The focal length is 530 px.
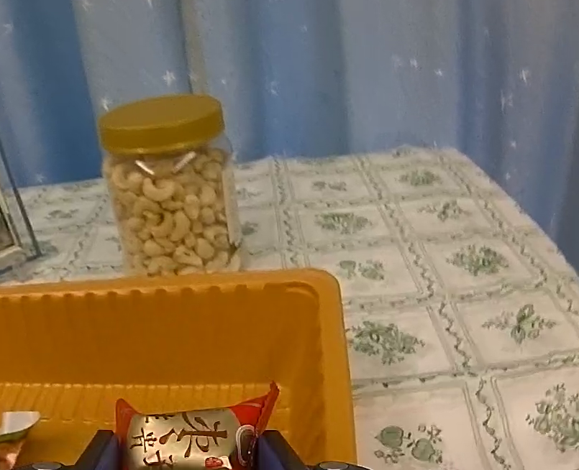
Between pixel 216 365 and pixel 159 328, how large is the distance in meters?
0.040

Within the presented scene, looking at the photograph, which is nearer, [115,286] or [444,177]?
[115,286]

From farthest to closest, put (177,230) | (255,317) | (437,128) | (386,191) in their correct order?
(437,128) > (386,191) > (177,230) > (255,317)

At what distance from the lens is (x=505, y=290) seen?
388mm

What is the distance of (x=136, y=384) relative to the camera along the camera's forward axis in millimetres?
315

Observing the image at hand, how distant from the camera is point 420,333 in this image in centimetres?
35.5

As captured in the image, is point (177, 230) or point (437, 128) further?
point (437, 128)

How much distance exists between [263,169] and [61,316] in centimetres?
37.1

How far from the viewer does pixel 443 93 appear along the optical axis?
25.93 inches

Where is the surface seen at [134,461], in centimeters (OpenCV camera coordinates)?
(-3.7, 5.6, 12.0)

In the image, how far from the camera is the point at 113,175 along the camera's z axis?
0.379 metres

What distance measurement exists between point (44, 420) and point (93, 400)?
3.3 cm

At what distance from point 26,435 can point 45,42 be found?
56.0cm

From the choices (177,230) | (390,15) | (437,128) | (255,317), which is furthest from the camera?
(437,128)

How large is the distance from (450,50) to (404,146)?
141 mm

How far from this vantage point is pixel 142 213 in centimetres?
38.0

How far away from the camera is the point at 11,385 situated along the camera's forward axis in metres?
0.316

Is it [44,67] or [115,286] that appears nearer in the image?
[115,286]

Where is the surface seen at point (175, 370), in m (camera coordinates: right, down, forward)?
(-0.068, 0.081, 0.311)

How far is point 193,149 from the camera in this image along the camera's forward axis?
373 millimetres

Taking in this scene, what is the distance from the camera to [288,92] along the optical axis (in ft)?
2.298

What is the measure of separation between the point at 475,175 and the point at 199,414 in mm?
529

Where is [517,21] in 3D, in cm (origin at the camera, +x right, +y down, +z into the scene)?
(33.5, -31.0, 68.0)
